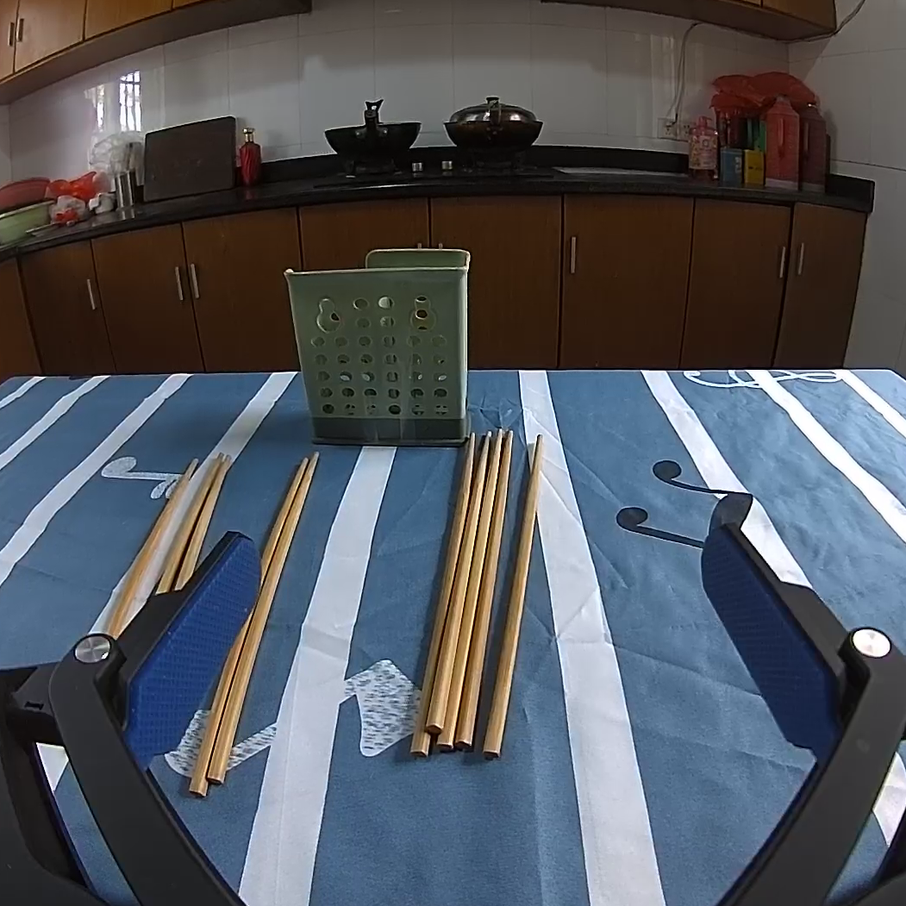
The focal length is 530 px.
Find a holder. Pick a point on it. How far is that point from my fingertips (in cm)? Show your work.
Where the fingertips would meet: pixel (487, 527), depth ≈ 12.9 cm
Holder: pixel (381, 360), depth ≈ 39.4 cm
Ahead = object depth − fingertip depth = 39.4 − 12.9 = 26.5 cm
Right of the fingertips ≈ -7.7 cm
Down from the fingertips ≈ -5.1 cm
Straight-line distance = √(ahead² + right² + down²) = √(26.5² + (-7.7)² + (-5.1)²) = 28.1 cm
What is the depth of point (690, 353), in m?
1.678
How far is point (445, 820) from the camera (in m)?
0.157
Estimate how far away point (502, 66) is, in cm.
177.3
